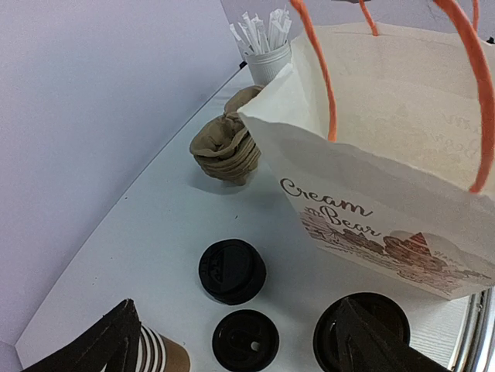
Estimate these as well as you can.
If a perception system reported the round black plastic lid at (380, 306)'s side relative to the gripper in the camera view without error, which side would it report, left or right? right
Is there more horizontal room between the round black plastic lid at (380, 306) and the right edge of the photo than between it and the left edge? no
